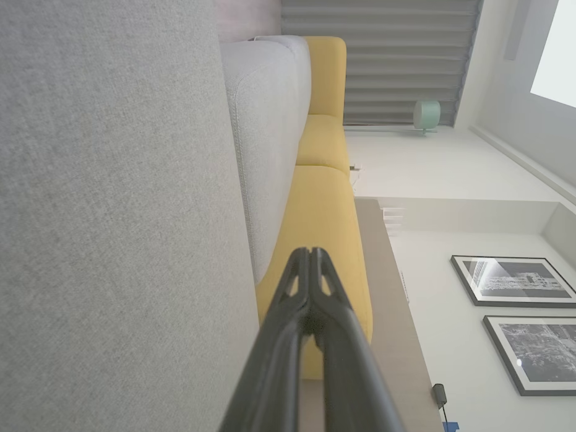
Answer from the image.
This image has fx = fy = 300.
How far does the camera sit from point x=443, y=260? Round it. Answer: approx. 75in
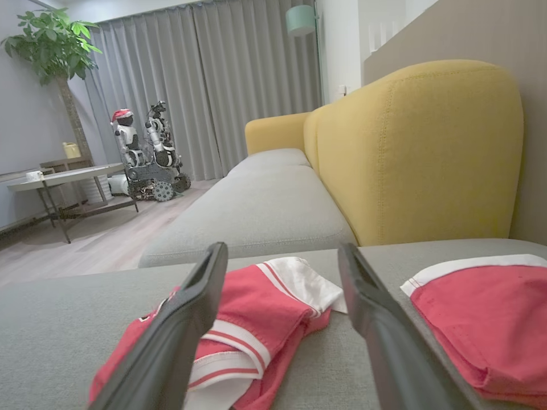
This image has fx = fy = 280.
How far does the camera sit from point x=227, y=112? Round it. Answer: approx. 146in
